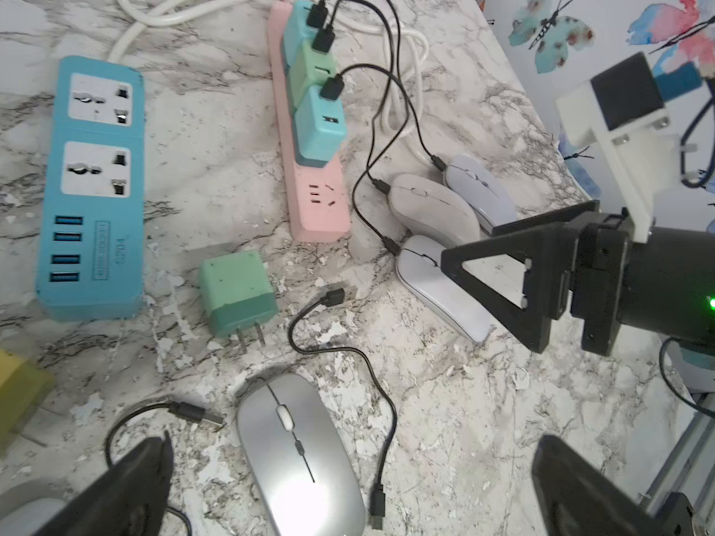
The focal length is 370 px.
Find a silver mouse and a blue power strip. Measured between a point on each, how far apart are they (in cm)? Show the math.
Silver mouse: pixel (304, 470), depth ≈ 22.4 cm
Blue power strip: pixel (92, 190), depth ≈ 21.8 cm
Difference across the image ≈ 20.1 cm
Depth difference = 22.4 - 21.8 = 0.6 cm
Total distance = √(difference across the image² + depth difference²) = √(20.1² + 0.6²) = 20.1 cm
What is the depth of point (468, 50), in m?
0.56
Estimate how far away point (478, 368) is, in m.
0.34
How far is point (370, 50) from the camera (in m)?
0.45
